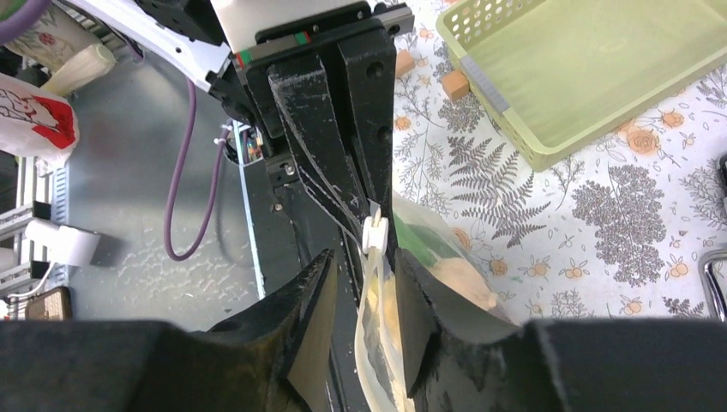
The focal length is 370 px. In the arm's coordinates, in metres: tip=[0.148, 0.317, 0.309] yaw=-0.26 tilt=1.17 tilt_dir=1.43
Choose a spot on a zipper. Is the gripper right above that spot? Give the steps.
Zipper: at (375, 245)
Going straight down, the gripper lands at: (387, 267)
Gap right in the image ≈ -0.005 m
Gap up in the image ≈ 0.011 m
Image right, in the arm's axes = (cos(yaw), sin(yaw)) = (cos(-0.26), sin(-0.26)) = (0.966, -0.257)
Image up, in the arm's axes = (-sin(yaw), cos(yaw)) = (0.257, 0.966)
Move = gap right · image right + gap up · image up = -0.005 · (0.966, -0.257) + 0.011 · (0.257, 0.966) = (-0.002, 0.012) m
Goal = tip + move = (0.148, 0.317) + (-0.002, 0.012) = (0.146, 0.329) m
Length of the move = √((-0.002)² + 0.012²) = 0.012 m
Lined up (within 0.02 m)? 0.012 < 0.02, so yes
